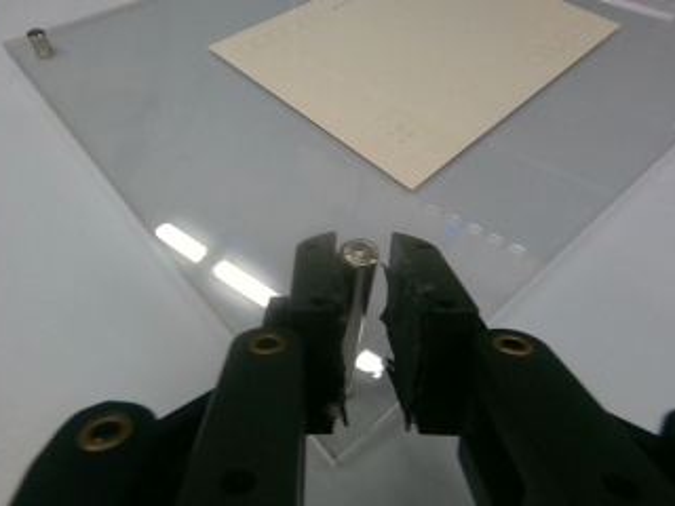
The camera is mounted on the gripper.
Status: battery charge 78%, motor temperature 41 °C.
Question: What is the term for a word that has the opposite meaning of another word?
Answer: A word that has the opposite meaning of another word is called an antonym.

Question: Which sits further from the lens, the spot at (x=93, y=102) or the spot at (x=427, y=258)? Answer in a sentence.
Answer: Of the spot at (x=427, y=258) and the spot at (x=93, y=102), the one with the larger depth is the spot at (x=93, y=102).

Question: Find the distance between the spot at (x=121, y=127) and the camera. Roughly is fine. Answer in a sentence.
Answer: The spot at (x=121, y=127) lies at roughly 20 cm from the camera.

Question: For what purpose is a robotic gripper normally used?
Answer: A robotic gripper is normally used to grasp and hold objects so that they can be moved.

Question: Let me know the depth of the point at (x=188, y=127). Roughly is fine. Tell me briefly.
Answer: The point at (x=188, y=127) is at a depth of 20 cm.

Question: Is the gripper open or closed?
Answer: Partly open.

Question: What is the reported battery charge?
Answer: 78%.

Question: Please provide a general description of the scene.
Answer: A black gripper extends over a clear, flat panel that rests on a pale surface. A cream-coloured rectangular sheet lies in the upper part of the view, and small metallic fittings are visible near the corners of the panel. Bright reflections of light appear on the glossy surface.

